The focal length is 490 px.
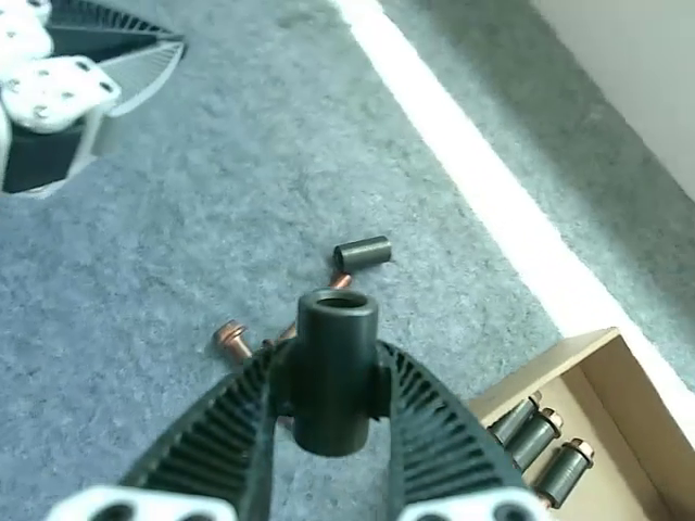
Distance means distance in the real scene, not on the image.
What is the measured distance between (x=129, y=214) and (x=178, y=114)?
0.245 feet

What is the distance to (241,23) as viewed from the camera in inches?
13.76

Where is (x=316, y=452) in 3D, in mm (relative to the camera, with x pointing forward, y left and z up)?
(117, 10, -45)

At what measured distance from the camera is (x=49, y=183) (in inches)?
6.78

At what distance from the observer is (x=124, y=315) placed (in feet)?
0.880

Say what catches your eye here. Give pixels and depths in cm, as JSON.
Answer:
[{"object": "dark sleeve", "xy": [335, 327], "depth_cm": 11.0}]

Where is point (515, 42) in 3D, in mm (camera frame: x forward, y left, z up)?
(429, -135, 191)

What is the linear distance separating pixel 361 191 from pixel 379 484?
0.185m

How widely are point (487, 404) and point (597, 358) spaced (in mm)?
98

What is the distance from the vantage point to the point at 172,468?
0.265ft

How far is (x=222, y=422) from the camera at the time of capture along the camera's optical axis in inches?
3.63

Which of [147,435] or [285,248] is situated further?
[285,248]

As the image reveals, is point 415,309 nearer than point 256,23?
Yes

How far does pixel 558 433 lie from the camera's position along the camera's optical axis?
305mm

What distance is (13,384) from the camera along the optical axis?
243mm

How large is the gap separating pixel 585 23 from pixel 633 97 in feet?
0.251

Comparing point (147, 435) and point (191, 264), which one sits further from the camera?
point (191, 264)

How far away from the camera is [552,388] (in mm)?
334
